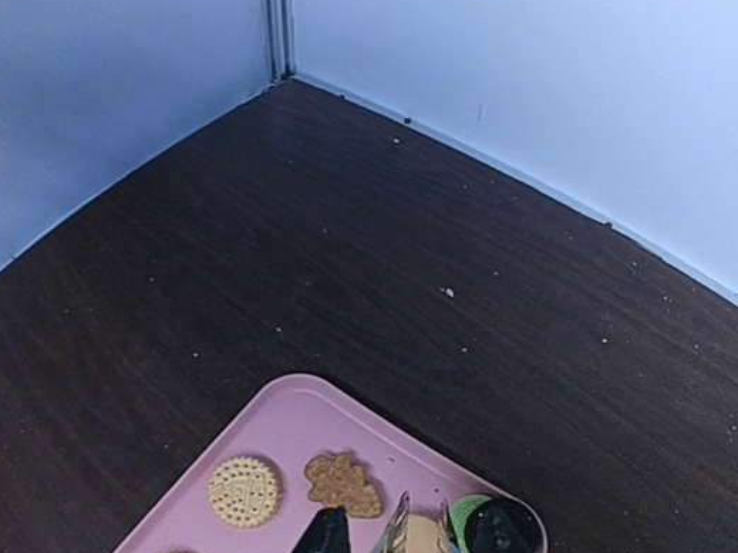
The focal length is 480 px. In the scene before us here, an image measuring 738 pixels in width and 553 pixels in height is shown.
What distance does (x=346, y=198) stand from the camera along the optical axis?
467mm

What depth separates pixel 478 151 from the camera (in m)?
0.547

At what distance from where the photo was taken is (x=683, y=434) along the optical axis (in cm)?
31.2

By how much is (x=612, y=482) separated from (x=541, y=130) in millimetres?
355

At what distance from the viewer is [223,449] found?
11.98 inches

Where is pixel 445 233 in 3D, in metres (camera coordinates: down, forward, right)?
(-0.039, 0.440, 0.071)

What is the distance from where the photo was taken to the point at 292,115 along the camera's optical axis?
0.560 metres

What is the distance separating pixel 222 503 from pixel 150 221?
0.942 ft

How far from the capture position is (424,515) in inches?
11.08

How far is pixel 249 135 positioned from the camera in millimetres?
531

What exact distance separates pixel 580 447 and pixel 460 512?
106mm

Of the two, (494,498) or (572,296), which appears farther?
(572,296)

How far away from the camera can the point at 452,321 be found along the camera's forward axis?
1.246 ft

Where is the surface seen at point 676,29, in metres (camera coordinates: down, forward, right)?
(-0.212, 0.314, 0.258)

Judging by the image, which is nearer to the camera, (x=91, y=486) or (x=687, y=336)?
(x=91, y=486)

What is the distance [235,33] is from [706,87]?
54.7 cm

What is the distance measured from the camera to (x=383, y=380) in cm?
34.7

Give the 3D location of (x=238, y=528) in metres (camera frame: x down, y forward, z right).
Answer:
(0.158, 0.270, -0.085)

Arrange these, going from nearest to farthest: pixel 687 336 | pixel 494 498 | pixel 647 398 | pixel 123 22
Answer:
pixel 494 498 → pixel 647 398 → pixel 687 336 → pixel 123 22

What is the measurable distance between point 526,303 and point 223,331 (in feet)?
0.819

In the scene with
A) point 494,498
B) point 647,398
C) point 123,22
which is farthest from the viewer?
point 123,22

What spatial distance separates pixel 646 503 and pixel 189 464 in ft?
1.063

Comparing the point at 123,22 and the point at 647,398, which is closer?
the point at 647,398
